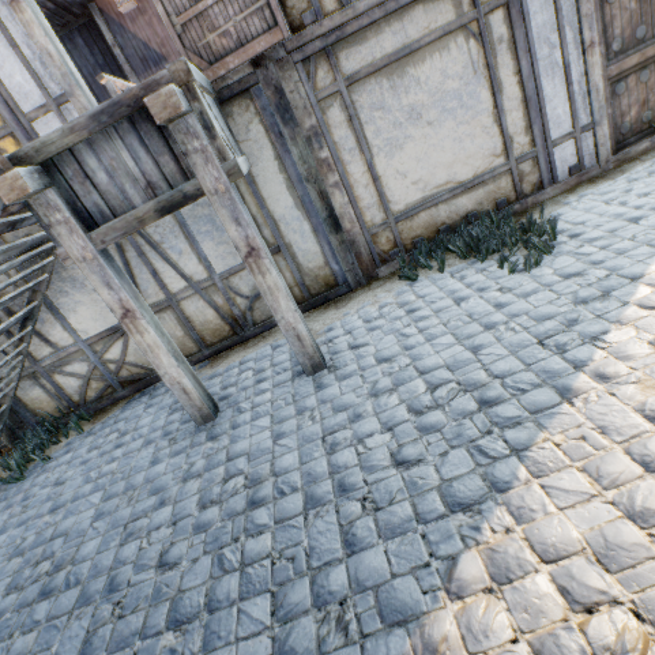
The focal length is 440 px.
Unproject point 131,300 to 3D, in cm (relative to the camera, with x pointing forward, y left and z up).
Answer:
(427, 191, 25)

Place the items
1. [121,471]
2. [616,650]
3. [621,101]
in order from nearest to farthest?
[616,650], [121,471], [621,101]

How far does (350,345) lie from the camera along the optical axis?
5.04 metres

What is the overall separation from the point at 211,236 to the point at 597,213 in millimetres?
4796

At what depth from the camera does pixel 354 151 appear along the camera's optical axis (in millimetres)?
5823

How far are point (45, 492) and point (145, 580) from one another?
2.81 meters

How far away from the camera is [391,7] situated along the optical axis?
5.25 m

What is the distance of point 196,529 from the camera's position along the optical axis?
135 inches

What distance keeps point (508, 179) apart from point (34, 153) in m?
5.54

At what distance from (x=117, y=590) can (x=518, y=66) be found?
23.1 feet

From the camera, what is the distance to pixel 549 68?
226 inches

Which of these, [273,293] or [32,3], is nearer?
[273,293]

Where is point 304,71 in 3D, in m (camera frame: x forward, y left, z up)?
(5.41, 0.28, 3.01)

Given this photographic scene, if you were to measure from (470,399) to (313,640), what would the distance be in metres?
2.01

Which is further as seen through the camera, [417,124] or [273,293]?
[417,124]

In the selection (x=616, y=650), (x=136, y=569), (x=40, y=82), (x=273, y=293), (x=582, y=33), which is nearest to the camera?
(x=616, y=650)

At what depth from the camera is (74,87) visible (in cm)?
516

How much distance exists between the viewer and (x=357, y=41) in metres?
5.38

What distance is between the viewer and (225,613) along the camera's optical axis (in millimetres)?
2635

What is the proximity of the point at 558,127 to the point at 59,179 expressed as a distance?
235 inches

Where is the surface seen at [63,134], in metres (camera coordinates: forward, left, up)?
(3.71, 2.18, 1.58)

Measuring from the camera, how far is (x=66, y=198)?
3.96 meters

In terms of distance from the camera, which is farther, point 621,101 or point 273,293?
point 621,101
